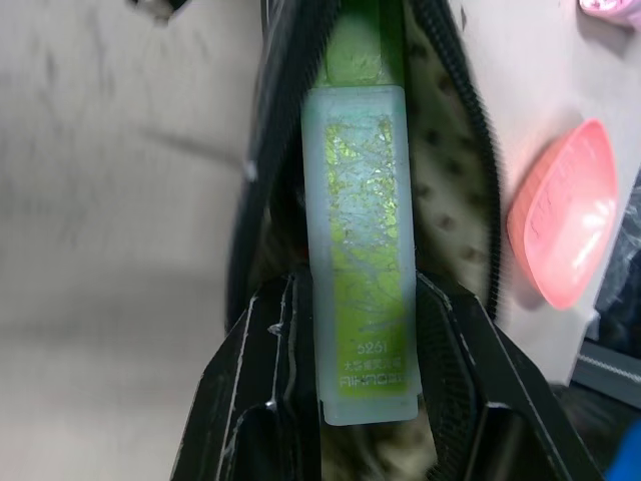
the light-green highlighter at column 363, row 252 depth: 8.7 centimetres
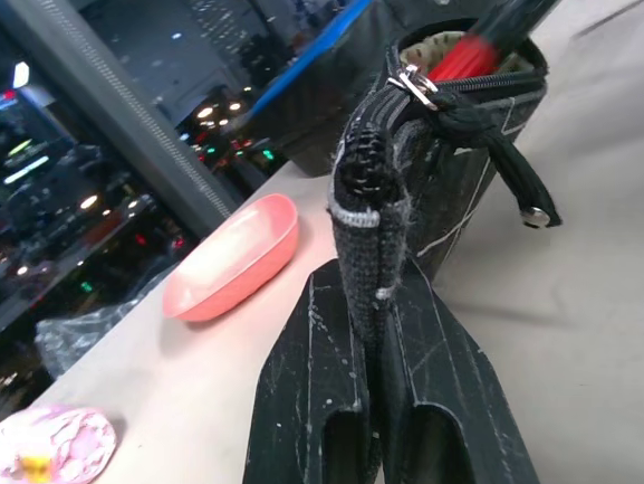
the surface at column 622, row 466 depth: 12.5 centimetres
